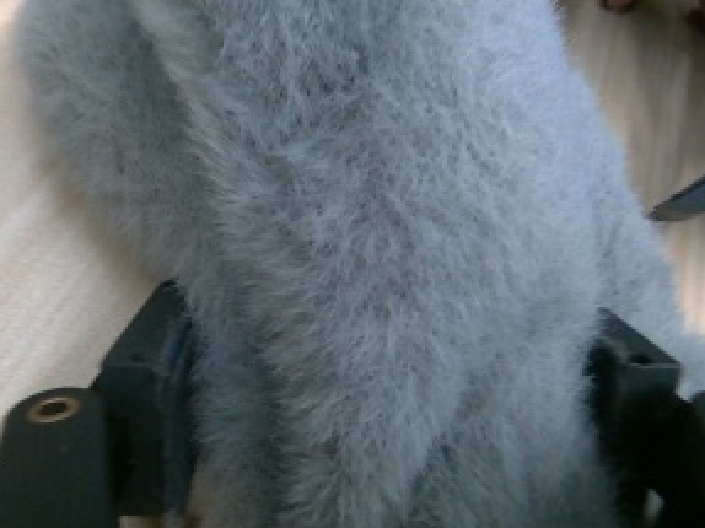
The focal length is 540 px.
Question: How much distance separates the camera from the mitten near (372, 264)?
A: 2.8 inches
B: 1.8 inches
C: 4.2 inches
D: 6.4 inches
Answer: A

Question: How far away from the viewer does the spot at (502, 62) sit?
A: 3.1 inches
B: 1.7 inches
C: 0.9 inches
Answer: A

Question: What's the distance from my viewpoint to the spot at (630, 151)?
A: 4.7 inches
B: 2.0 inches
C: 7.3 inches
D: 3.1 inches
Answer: C

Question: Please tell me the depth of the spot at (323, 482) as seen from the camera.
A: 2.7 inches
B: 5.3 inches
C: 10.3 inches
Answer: A

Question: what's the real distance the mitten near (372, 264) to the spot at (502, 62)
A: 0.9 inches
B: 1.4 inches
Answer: B

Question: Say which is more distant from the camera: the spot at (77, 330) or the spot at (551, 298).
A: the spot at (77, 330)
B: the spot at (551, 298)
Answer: A

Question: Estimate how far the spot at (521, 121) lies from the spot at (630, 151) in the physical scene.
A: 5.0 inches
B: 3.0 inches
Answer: A

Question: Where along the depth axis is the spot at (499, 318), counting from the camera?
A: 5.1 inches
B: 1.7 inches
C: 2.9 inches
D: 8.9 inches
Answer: C

